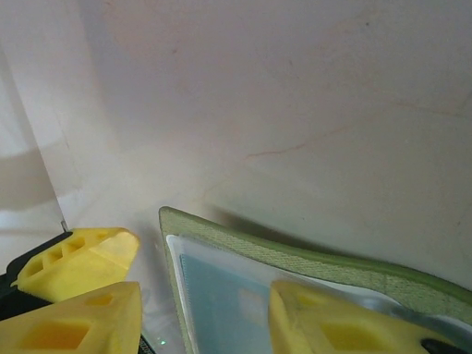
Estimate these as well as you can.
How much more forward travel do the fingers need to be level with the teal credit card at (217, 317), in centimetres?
1.9 cm
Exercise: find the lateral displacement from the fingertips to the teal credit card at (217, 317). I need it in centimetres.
right 0.4 cm
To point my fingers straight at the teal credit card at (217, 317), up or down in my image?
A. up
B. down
B
